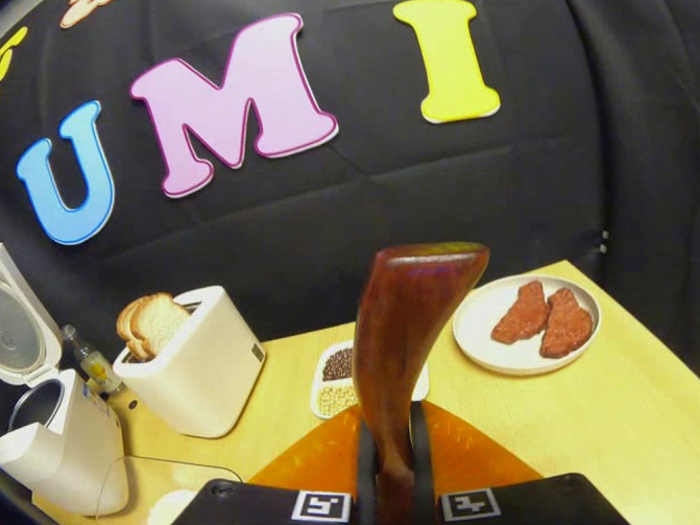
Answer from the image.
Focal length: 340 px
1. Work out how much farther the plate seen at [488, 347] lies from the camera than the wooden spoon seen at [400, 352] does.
Depth difference is 314 millimetres.
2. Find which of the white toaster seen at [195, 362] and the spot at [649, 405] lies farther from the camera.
The white toaster seen at [195, 362].
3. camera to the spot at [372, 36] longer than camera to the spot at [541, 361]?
Yes
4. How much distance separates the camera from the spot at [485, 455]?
Its depth is about 88 millimetres.
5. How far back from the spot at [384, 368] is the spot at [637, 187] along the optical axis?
It's 404 millimetres farther away.
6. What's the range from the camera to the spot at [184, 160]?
Around 557 millimetres.
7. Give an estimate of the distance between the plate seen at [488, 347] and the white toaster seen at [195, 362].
384 millimetres or so.
